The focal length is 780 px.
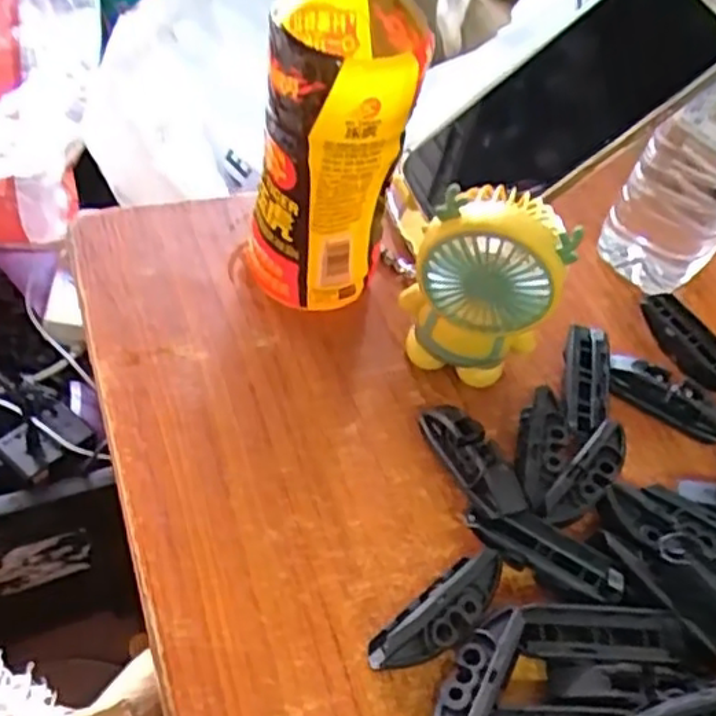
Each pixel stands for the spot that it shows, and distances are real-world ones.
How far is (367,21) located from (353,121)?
67 millimetres

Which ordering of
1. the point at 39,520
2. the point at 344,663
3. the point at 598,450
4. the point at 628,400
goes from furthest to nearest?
the point at 39,520, the point at 628,400, the point at 598,450, the point at 344,663

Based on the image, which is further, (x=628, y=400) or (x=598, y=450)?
(x=628, y=400)

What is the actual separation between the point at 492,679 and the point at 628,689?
57 millimetres

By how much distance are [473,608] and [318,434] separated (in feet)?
0.362

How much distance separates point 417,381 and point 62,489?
0.379 meters

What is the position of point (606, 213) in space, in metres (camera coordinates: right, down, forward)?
(0.156, -0.091, 0.493)

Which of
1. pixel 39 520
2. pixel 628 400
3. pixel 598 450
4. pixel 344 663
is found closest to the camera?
pixel 344 663

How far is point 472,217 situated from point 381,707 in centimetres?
20.5

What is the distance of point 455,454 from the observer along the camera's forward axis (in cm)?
36.3

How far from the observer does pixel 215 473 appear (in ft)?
1.184

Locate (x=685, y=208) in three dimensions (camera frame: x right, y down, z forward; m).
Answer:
(0.176, -0.080, 0.422)

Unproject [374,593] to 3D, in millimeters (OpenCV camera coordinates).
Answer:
(7, 101, 334)

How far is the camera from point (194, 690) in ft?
0.977

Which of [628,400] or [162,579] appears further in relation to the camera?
[628,400]

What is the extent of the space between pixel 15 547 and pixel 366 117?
21.87 inches

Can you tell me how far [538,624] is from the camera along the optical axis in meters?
0.323

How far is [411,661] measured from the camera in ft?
1.002

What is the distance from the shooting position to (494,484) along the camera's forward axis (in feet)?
1.138

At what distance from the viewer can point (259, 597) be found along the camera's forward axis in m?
0.326

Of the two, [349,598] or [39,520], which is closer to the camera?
[349,598]

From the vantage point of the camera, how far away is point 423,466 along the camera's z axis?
14.92 inches

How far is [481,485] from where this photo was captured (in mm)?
347
